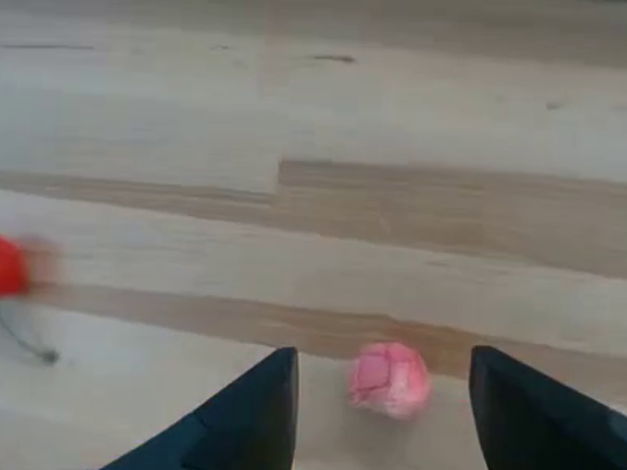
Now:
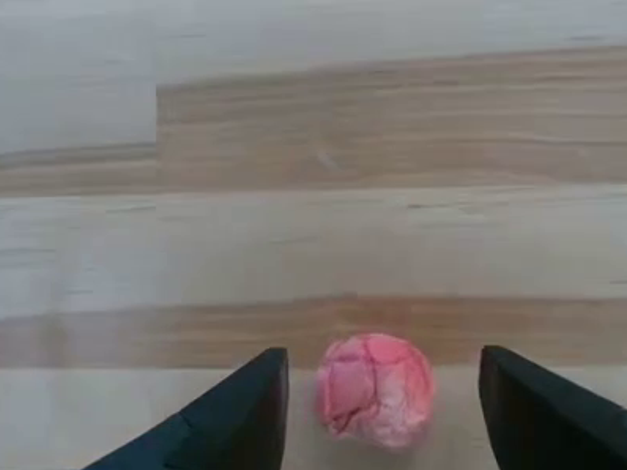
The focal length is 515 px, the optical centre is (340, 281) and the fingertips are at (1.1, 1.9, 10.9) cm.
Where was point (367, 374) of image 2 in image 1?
[385, 366]
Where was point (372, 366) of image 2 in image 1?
[389, 362]
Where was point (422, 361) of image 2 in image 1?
[422, 366]
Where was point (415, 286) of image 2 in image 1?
[429, 316]
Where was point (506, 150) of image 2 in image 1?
[507, 237]
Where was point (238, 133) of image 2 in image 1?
[328, 197]
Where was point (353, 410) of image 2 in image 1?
[372, 387]
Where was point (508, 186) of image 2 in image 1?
[503, 261]
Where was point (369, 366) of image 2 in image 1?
[387, 361]
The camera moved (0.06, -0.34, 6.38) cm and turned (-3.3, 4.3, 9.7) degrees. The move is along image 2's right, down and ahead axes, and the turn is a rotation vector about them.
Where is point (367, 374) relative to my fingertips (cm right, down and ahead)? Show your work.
Same point in image 1: (385, 366)
Lens distortion: small
Corrected for the turn = (385, 366) rotated by (3.3, -4.3, -9.7) degrees = (357, 330)
Shift in y = 330 − 374 = -44 px
Pixels from centre = 330 − 281 = 49 px
Depth = (focal length × move down − pixels from centre × move ahead) / shift = (515 × (-0.34) − 49 × 6.38) / (-44) = (-175.1 − 312.62) / (-44) = -487.72 / (-44) = 11.1 cm
Right of the camera = (x − centre x) × depth / focal length = (367 − 340) × 11.1 / 515 = 0.6 cm
Down from the camera = (y − centre y) × depth / focal length = (374 − 281) × 11.1 / 515 = 2.0 cm
Offset = (right, down, depth) − fingertips = (0.6, 2.0, 11.1) − (1.1, 1.9, 10.9) = (-0.5, 0.1, 0.2) cm
Between the fingers? yes
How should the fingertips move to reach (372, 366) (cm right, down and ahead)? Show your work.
Same point in image 1: (389, 362)
Lens distortion: small
Corrected for the turn = (389, 362) rotated by (3.3, -4.3, -9.7) degrees = (360, 326)
Shift in y = 326 − 366 = -40 px
Pixels from centre = 326 − 281 = 45 px
Depth = (focal length × move down − pixels from centre × move ahead) / shift = (515 × (-0.34) − 45 × 6.38) / (-40) = (-175.1 − 287.1) / (-40) = -462.2 / (-40) = 11.6 cm
Right of the camera = (x − centre x) × depth / focal length = (372 − 340) × 11.6 / 515 = 0.7 cm
Down from the camera = (y − centre y) × depth / focal length = (366 − 281) × 11.6 / 515 = 1.9 cm
Offset = (right, down, depth) − fingertips = (0.7, 1.9, 11.6) − (1.1, 1.9, 10.9) = (-0.4, 0.0, 0.7) cm
Between the fingers? maybe
